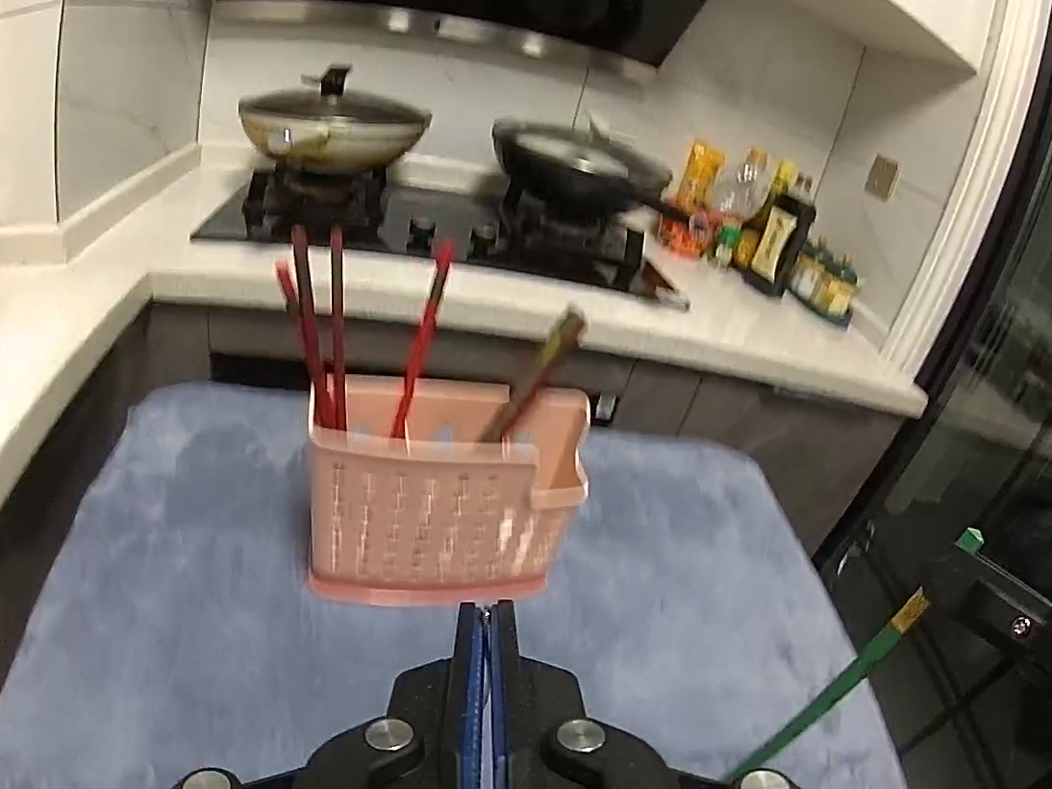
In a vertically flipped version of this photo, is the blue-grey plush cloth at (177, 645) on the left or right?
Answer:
left
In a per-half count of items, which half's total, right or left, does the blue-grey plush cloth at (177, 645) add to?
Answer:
left
